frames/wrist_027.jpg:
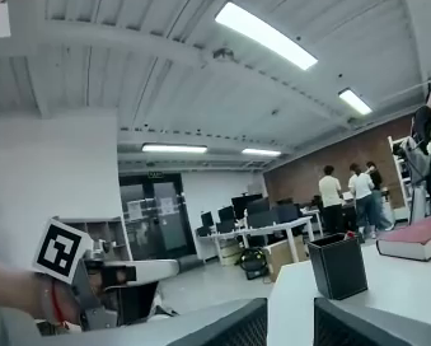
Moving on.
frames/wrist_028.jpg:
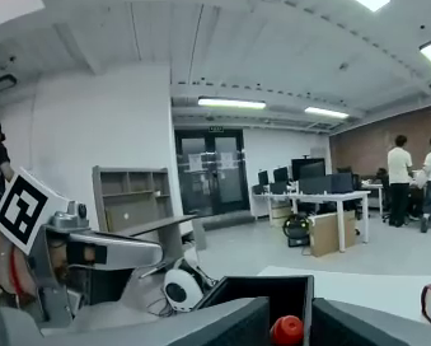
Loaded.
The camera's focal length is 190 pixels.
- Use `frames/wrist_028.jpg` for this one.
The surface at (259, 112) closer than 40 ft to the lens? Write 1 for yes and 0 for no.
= 1
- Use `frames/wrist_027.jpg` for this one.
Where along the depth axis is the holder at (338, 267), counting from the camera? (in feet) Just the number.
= 0.9
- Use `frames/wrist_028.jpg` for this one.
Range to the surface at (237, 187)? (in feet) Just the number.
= 17.1
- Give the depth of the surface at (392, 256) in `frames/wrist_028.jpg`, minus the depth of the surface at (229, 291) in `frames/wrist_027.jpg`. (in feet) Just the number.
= -3.3
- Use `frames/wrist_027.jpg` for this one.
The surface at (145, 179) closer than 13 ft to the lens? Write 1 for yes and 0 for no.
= 0
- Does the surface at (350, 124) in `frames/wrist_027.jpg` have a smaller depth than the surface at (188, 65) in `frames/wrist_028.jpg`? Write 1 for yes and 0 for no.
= 0
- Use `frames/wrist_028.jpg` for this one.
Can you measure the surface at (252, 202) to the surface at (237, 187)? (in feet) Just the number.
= 1.9
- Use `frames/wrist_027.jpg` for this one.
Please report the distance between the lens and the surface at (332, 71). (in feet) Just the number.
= 8.2
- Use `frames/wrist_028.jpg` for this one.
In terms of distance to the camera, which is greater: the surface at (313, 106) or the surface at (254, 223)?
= surface at (254, 223)
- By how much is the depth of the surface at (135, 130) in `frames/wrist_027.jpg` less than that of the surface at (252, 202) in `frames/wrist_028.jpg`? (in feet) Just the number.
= 4.7
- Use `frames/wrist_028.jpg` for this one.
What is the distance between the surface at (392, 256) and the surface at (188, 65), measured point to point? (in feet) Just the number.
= 12.7
